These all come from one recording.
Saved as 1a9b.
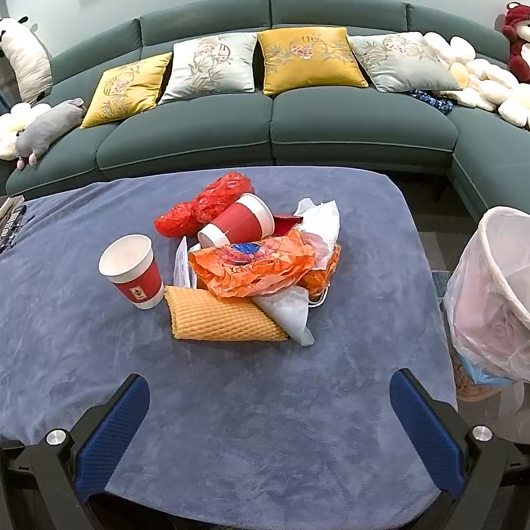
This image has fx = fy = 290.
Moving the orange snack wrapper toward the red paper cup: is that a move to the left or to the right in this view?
left
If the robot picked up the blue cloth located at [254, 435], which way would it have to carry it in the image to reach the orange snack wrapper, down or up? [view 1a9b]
up
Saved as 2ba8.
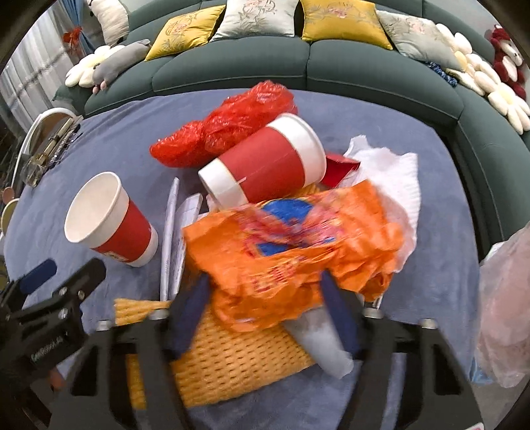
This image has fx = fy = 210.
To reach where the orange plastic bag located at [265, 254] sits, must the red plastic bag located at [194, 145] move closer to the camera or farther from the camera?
closer
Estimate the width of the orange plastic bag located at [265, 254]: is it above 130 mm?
No
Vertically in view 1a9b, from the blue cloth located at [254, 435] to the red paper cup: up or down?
up
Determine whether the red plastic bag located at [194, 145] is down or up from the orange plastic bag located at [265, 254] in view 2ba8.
up
